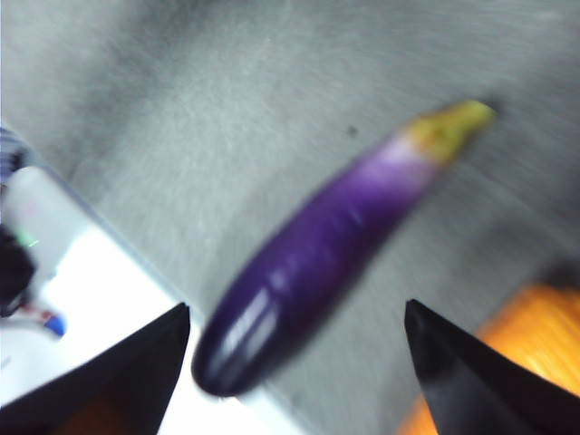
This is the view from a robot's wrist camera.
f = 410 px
the eggplant @ x=326, y=249 horizontal offset from tool tip	1.4 cm to the right.
the eggplant @ x=326, y=249 along-axis offset from the fingertips	7.9 cm.
